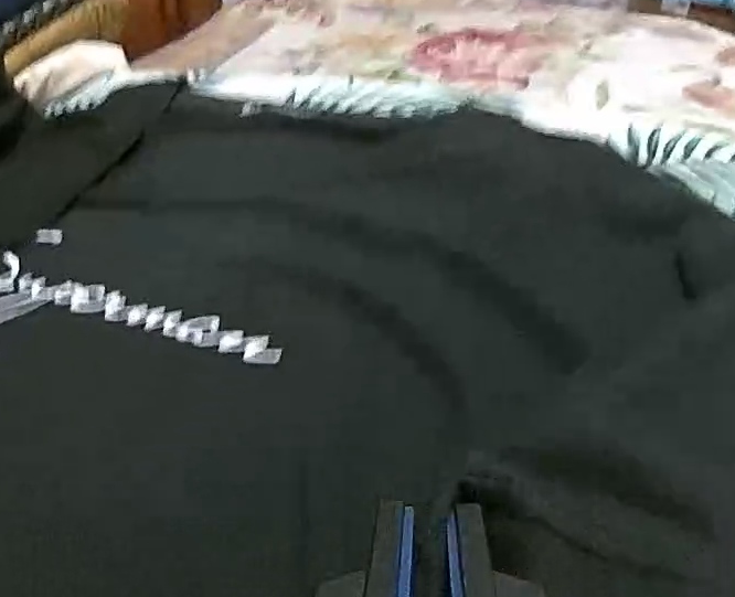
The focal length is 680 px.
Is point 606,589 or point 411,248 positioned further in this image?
point 411,248

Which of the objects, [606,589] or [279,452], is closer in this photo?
[606,589]

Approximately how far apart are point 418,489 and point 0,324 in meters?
0.196

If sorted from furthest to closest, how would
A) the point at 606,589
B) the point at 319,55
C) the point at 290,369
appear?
the point at 319,55 → the point at 290,369 → the point at 606,589

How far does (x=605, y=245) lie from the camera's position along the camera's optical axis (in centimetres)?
26.2

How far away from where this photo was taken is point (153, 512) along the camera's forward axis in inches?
7.55

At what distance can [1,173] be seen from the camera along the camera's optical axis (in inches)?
14.04

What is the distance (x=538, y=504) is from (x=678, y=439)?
48 mm

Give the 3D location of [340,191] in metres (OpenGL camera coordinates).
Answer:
(-0.013, 0.049, -0.309)

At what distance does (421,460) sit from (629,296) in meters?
0.103

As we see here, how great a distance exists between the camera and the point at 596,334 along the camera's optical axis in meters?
0.222

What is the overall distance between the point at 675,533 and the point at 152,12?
144.0 centimetres

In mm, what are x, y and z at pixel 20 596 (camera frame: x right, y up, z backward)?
(-105, -85, -171)

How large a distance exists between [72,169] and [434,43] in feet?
3.180

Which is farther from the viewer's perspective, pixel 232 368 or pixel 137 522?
pixel 232 368

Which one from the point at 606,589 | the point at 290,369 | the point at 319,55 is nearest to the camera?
the point at 606,589

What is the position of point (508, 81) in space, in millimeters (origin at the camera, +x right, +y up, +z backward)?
(220, 352, -1049)

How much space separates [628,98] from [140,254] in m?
0.903

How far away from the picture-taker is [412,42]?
1193 mm

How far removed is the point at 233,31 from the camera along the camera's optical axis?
1262mm

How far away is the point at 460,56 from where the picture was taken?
44.52 inches

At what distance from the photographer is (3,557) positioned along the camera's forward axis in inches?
7.14

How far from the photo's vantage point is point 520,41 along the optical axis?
1189 millimetres
